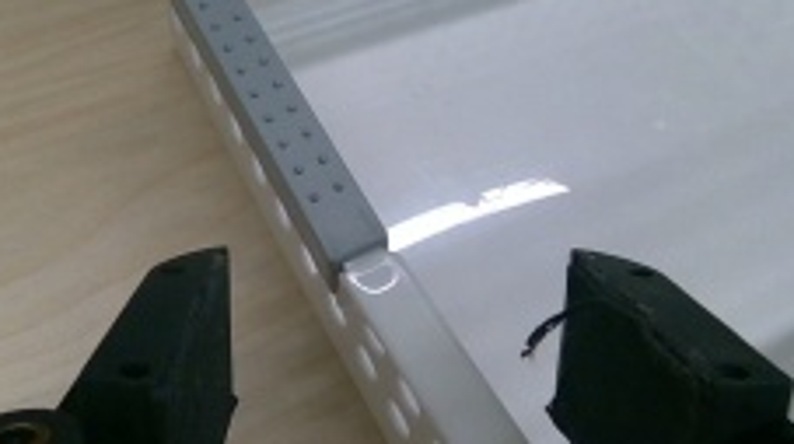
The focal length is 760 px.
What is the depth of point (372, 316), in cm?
11.7
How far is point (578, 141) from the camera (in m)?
0.242
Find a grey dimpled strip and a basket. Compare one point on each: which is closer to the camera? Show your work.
Grey dimpled strip: pixel (334, 215), depth ≈ 12.4 cm
Basket: pixel (704, 64), depth ≈ 26.3 cm
Depths: 12.4 < 26.3
Closer: grey dimpled strip
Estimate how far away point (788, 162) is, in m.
0.245
